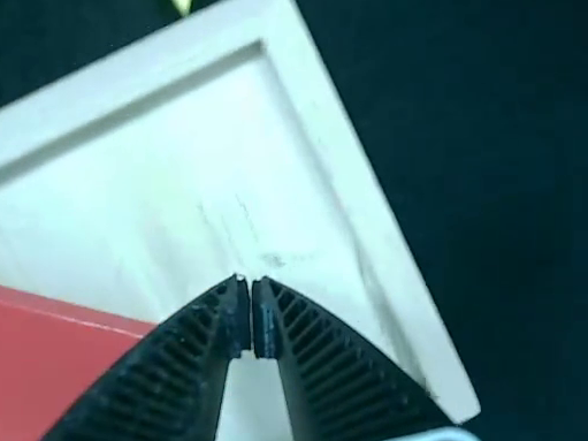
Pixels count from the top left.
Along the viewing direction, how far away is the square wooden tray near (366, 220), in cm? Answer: 14 centimetres
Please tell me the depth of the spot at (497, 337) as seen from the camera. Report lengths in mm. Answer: 154 millimetres
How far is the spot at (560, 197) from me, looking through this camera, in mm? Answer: 150 millimetres
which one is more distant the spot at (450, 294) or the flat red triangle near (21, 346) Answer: the spot at (450, 294)
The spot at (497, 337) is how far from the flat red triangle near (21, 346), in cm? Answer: 13 centimetres
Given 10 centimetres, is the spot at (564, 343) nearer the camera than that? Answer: no
